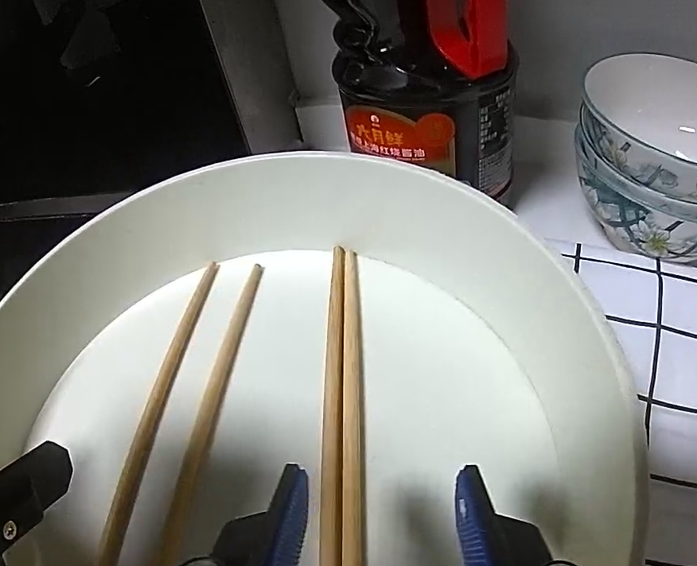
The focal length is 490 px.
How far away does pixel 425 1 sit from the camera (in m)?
0.201

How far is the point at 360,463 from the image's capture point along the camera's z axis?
0.179 m

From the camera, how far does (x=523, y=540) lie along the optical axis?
8.0 cm

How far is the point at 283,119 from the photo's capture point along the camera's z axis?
1.184 ft

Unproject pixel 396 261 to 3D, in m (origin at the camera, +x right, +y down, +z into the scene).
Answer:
(0.023, -0.010, 0.239)

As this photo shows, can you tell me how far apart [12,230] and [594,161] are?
1.759 ft

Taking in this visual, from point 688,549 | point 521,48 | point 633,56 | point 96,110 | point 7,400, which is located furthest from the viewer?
point 96,110

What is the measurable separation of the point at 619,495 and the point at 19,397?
0.274 meters

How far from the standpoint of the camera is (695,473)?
0.546ft

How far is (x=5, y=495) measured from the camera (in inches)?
4.07

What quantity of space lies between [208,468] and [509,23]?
309 millimetres

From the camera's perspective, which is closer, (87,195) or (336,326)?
(336,326)

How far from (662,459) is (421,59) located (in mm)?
218

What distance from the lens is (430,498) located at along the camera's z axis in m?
0.166

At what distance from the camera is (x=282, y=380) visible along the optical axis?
0.212 metres

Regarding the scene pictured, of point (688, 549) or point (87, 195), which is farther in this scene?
point (87, 195)

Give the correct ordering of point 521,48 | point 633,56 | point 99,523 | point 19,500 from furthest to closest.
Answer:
point 521,48, point 633,56, point 99,523, point 19,500

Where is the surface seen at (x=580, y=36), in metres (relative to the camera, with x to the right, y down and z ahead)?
(0.142, -0.166, 0.262)

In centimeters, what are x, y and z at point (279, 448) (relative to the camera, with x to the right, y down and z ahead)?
(-2.9, 6.7, 19.0)

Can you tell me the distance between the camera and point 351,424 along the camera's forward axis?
0.188m

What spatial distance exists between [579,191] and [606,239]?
51mm

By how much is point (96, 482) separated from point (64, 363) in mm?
80

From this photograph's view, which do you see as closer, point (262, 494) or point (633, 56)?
point (262, 494)
